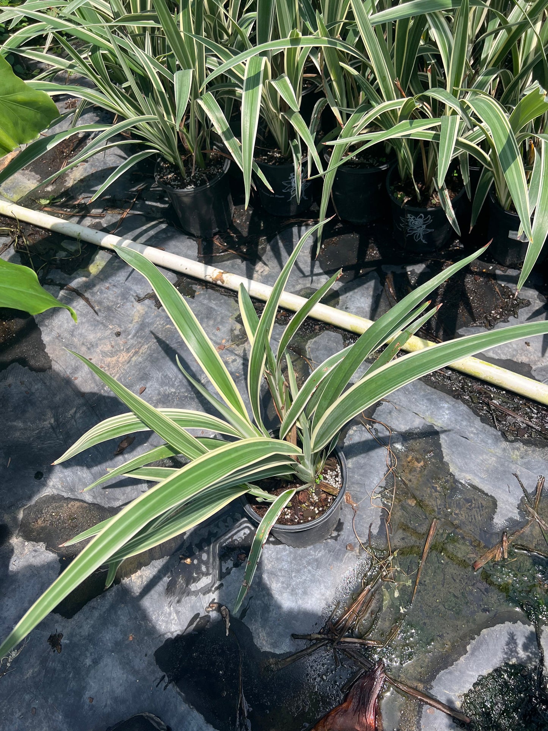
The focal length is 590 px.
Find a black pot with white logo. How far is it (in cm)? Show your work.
Location: (283, 189)
Endpoints: (258, 162), (304, 211)
Span in pixels = sqrt((304 - 258)^2 + (211 - 162)^2) = 67 px
True span ≈ 15.5 cm
Distance from the camera = focal length * true span / span in pixels = 590 * 15.5 / 67 = 136.5 cm
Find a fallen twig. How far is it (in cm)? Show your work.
Location: (408, 689)
Endpoints: (342, 650), (469, 722)
Span in pixels = sqrt((469 - 342)^2 + (722 - 650)^2) = 146 px
True span ≈ 21.6 cm
Distance from the camera = focal length * true span / span in pixels = 590 * 21.6 / 146 = 87.3 cm
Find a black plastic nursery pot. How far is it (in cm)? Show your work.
Location: (314, 525)
Endpoints: (275, 537), (346, 490)
Span in pixels = sqrt((346 - 275)^2 + (537 - 490)^2) = 85 px
True span ≈ 13.5 cm
Distance from the camera = focal length * true span / span in pixels = 590 * 13.5 / 85 = 93.7 cm
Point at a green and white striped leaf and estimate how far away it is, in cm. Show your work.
Location: (137, 425)
Endpoints: (53, 462), (230, 425)
Span in pixels = sqrt((230 - 53)^2 + (462 - 425)^2) = 181 px
True span ≈ 25.5 cm
Distance from the camera = focal length * true span / span in pixels = 590 * 25.5 / 181 = 83.1 cm
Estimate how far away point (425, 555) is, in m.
0.97
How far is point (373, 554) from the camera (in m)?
0.98
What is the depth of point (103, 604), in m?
1.01
